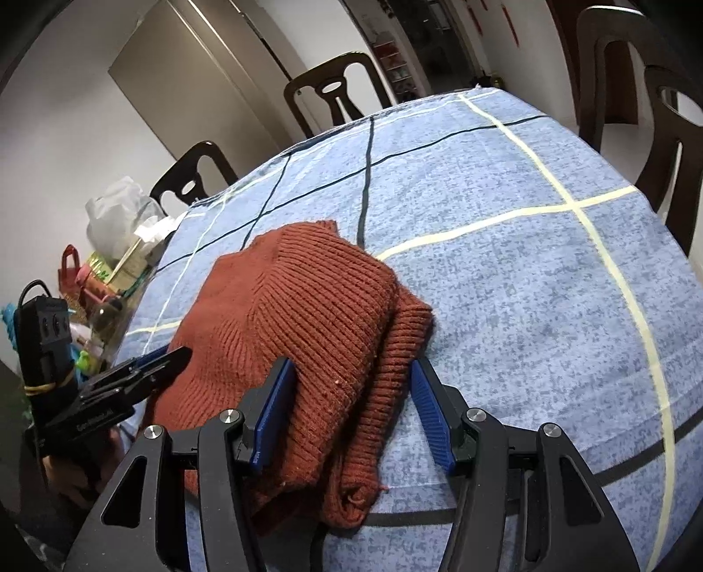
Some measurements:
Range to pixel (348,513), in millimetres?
86 mm
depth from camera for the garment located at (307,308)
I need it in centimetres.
13.0 cm
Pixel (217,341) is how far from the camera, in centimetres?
15.1 cm
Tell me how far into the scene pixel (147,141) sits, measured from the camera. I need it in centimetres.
92.1 cm
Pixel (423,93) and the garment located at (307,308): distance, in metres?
3.359 m
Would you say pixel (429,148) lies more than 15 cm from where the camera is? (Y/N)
Y
